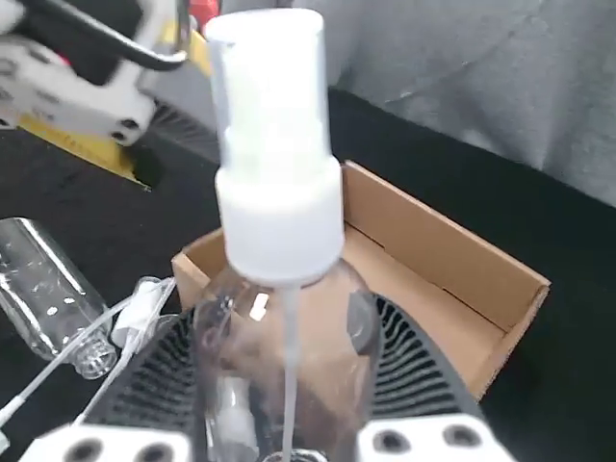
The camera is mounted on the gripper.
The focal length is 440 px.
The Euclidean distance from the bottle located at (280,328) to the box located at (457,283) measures 8.6 inches.
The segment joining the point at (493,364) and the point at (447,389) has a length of 6.4 inches.
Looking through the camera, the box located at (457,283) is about 11.2 inches away.
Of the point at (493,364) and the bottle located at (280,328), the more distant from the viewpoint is the point at (493,364).
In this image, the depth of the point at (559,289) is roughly 11.9 inches.
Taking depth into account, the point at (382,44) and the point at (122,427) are 16.8 inches apart.
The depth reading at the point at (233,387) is 3.8 inches.
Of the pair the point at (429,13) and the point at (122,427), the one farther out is the point at (429,13).
